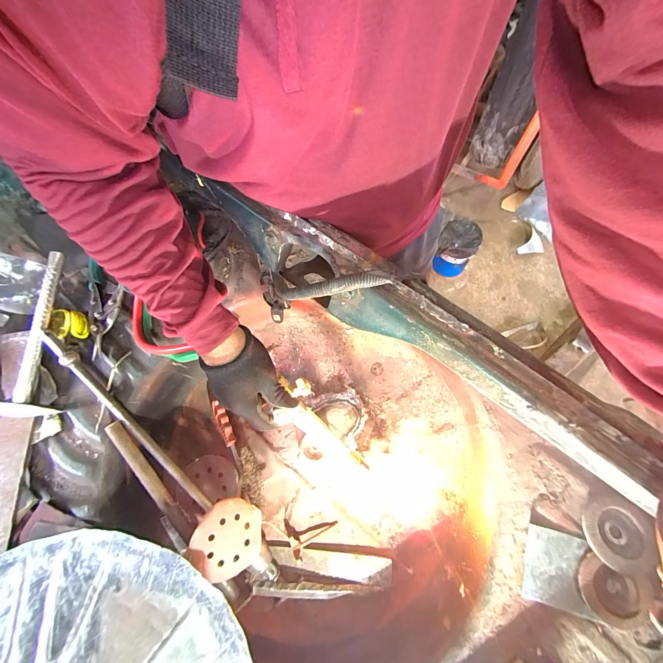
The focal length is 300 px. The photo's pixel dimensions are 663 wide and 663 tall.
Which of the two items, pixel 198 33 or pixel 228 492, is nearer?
pixel 198 33

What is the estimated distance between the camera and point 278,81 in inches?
6.98

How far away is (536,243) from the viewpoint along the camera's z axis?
1.502 meters

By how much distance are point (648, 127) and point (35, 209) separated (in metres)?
0.879

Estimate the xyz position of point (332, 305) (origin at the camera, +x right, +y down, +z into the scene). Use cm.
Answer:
(0.1, -2.8, 32.4)

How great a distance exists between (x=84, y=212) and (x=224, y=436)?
450 mm

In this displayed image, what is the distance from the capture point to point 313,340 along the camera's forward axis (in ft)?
2.235

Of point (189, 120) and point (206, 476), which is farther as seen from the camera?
point (206, 476)

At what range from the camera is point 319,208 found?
0.987 feet

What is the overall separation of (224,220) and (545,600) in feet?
2.573

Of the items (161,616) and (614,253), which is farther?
(161,616)

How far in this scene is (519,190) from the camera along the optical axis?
1.635 meters

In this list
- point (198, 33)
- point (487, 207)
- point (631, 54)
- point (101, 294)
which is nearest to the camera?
point (198, 33)

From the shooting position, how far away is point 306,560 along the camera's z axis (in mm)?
541

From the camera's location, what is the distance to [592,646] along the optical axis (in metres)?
0.376

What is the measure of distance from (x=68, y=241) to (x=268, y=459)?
0.587m

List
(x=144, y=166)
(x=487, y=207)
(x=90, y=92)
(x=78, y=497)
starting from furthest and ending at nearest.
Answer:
(x=487, y=207)
(x=78, y=497)
(x=144, y=166)
(x=90, y=92)

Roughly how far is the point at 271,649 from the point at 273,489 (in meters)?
0.224

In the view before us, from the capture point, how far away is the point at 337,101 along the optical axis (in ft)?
0.629

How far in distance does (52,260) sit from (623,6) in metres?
0.723

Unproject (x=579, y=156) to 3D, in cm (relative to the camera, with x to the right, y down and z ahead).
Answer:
(16.3, -11.5, 20.0)

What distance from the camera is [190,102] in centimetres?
20.5

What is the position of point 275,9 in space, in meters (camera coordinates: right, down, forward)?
(-0.029, -0.167, 0.158)
